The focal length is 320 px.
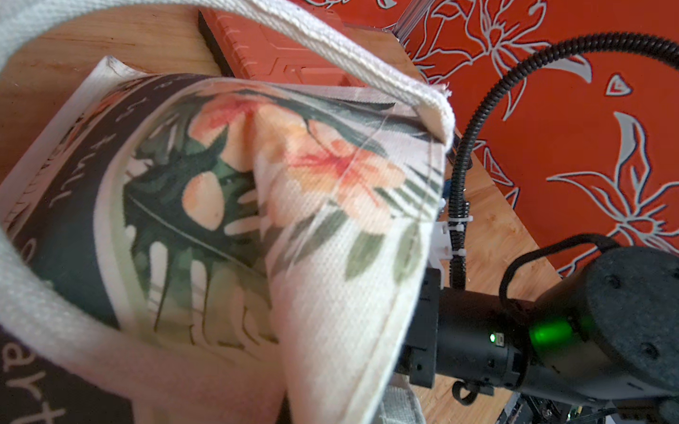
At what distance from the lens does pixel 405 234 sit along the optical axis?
9.1cm

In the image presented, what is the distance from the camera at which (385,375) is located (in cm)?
7.6

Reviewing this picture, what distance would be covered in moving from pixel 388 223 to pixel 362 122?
5.0cm

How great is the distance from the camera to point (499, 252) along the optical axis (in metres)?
0.628

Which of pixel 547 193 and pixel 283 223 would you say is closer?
pixel 283 223

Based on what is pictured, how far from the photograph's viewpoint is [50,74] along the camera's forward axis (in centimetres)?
31.0

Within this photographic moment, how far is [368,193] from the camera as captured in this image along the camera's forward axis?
3.74 inches

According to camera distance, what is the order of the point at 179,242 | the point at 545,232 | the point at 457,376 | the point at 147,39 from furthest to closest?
the point at 545,232
the point at 147,39
the point at 457,376
the point at 179,242

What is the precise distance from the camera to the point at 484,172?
0.751 meters

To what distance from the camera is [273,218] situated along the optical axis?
0.091 metres

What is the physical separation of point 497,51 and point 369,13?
315 millimetres

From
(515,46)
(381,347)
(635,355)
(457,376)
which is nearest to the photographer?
(381,347)

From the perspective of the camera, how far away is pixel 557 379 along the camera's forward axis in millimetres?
206

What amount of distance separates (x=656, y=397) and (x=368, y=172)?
0.626ft

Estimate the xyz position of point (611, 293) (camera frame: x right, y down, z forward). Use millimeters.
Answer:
(137, 39, 172)

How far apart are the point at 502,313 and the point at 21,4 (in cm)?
27.4

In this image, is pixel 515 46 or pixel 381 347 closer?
pixel 381 347

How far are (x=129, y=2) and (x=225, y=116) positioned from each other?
46 millimetres

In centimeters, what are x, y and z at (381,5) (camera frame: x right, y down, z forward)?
(10.1, -48.0, 79.9)

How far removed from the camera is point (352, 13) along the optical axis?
2.503 ft

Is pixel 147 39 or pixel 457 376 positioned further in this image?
pixel 147 39

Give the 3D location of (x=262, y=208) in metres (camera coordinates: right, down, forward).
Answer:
(-0.024, -0.001, 0.096)

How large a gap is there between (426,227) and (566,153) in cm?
80.2
